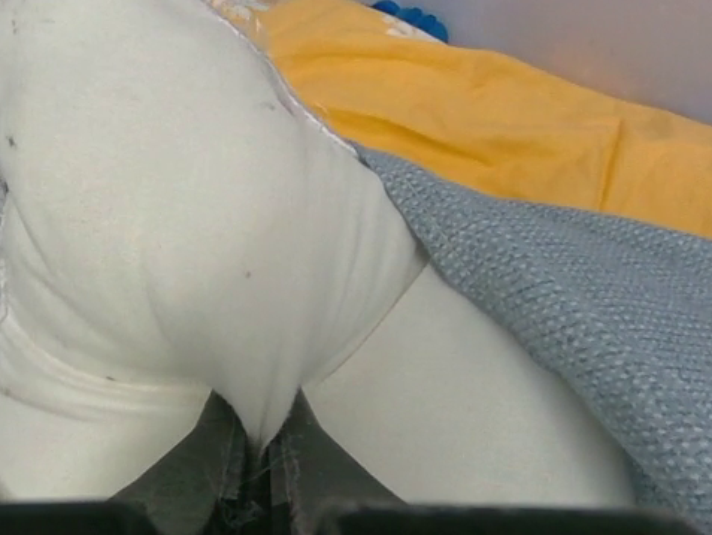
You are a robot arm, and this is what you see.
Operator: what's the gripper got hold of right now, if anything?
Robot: It's pinching a fold of off-white fabric between its dark fingers.
Operator: Estimate how far from the lens the point at (18,432) is. (Unit: mm)
Robot: 152 millimetres
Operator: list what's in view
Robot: Off-white fabric, a grey knitted textile, a yellow-orange cloth, a bumpy blue object at the top edge, and the dark gripper fingers.
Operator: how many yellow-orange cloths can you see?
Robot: One.
